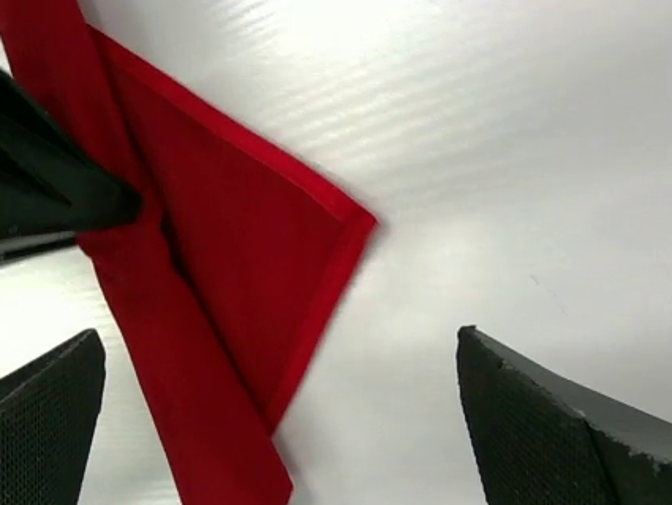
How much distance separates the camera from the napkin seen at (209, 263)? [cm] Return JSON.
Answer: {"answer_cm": 26.0}
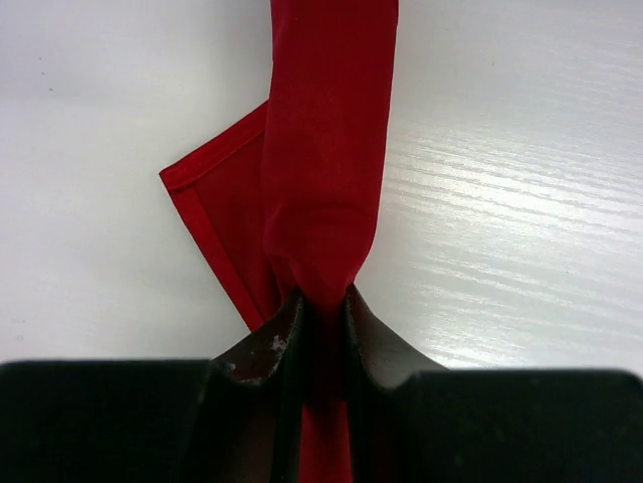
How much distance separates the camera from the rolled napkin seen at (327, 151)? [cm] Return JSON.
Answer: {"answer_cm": 12.7}
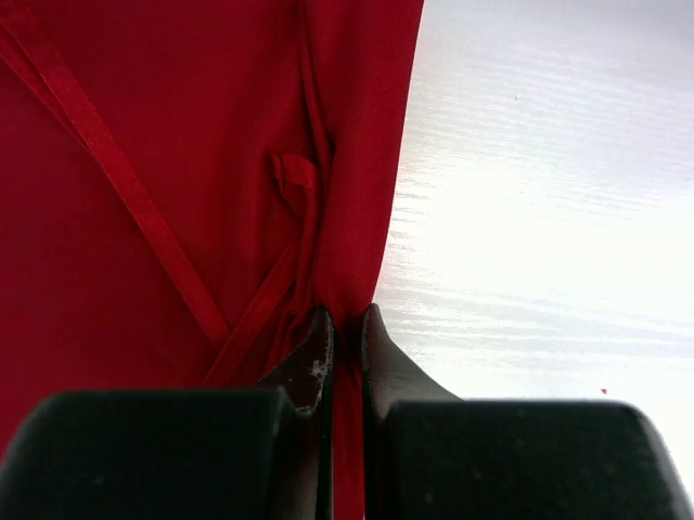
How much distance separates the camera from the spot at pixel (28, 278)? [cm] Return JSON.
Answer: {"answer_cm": 14.6}
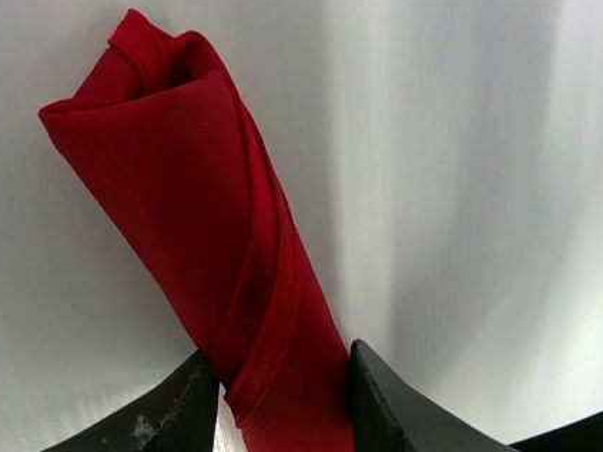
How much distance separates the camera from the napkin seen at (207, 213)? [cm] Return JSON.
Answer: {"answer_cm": 12.3}
